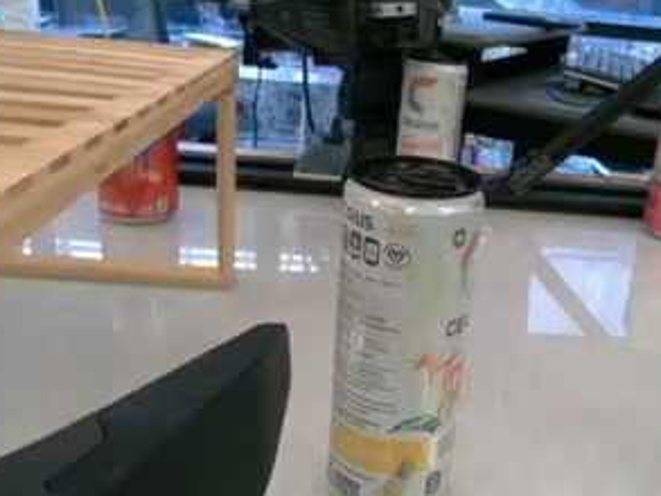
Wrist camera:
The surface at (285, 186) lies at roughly 76 cm from the camera.
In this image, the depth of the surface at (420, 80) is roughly 66 cm.
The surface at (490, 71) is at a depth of 113 cm.
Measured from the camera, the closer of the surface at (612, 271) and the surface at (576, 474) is the surface at (576, 474).
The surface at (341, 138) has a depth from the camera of 89 cm.
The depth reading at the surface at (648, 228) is 70 cm.
